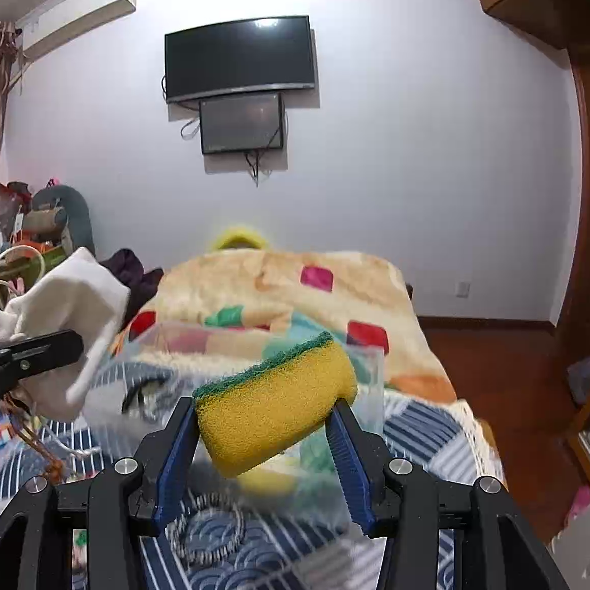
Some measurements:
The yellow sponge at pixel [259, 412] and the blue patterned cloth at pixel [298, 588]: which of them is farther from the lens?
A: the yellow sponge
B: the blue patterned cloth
B
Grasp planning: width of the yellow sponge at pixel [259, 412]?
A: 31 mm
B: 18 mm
A
